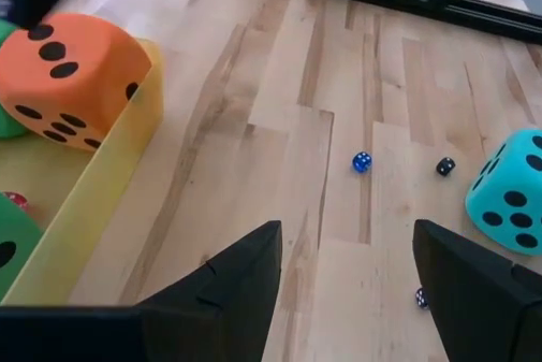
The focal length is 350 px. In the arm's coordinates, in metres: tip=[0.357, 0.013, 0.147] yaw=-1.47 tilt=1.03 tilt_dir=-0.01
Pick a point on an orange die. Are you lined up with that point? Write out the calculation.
Orange die: pixel (70, 77)
Going straight down, the gripper lands at: (292, 348)
Gap right in the picture ≈ -0.168 m
Gap up in the picture ≈ 0.141 m
Picture right, in the arm's axes = (cos(yaw), sin(yaw)) = (cos(-1.47), sin(-1.47)) = (0.101, -0.995)
Picture up, in the arm's axes = (-sin(yaw), cos(yaw)) = (0.995, 0.101)
Move = gap right * picture right + gap up * picture up = -0.168 * (0.101, -0.995) + 0.141 * (0.995, 0.101) = (0.123, 0.181) m
New position = tip + move = (0.357, 0.013) + (0.123, 0.181) = (0.480, 0.194) m
Length of the move = sqrt(0.123^2 + 0.181^2) = 0.219 m
Lined up (within 0.02 m)? 0.219 >= 0.02, so no
